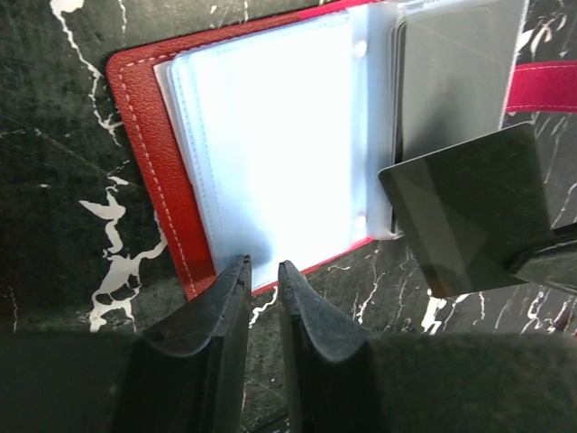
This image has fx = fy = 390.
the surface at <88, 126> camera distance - 4 in
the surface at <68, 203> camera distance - 5 in
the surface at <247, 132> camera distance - 5 in
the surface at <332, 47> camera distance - 5 in
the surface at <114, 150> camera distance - 5 in
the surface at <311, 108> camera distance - 5 in
